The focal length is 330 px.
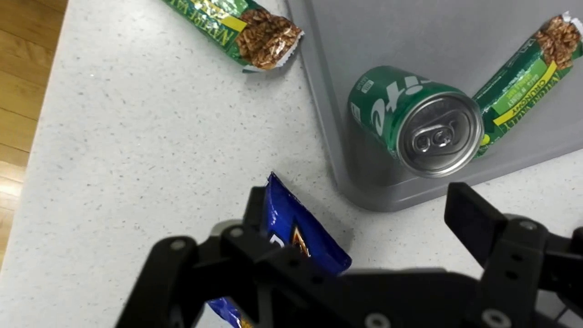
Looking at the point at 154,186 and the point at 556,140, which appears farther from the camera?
the point at 556,140

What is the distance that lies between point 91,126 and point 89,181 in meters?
0.050

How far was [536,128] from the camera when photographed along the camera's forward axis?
327 mm

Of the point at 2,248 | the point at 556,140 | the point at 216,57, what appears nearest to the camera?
the point at 216,57

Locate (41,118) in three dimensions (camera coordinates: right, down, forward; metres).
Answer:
(-0.199, -0.033, 0.261)

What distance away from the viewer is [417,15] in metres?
0.272

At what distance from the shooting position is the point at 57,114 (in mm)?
262

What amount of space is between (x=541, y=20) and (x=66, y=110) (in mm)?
402

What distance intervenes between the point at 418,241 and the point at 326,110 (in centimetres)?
19.0

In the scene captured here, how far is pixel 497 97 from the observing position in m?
0.284

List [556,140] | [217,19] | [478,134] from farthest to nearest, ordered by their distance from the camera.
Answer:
[556,140], [217,19], [478,134]

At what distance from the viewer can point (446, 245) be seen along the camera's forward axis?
14.57 inches

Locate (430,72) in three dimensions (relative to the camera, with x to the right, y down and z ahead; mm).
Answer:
(119, -77, 291)

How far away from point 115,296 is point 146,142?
0.550 feet

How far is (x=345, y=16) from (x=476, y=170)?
194mm

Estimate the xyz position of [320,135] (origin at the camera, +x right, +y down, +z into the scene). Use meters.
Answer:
(0.023, -0.022, 0.301)

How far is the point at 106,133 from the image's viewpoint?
0.273 metres

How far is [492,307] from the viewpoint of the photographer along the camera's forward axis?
0.234 ft

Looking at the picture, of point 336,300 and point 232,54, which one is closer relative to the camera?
point 336,300

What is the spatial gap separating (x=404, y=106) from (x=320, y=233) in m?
0.142

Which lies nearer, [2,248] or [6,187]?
[6,187]

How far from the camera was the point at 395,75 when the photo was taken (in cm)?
23.7

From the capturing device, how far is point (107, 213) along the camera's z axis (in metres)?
0.298
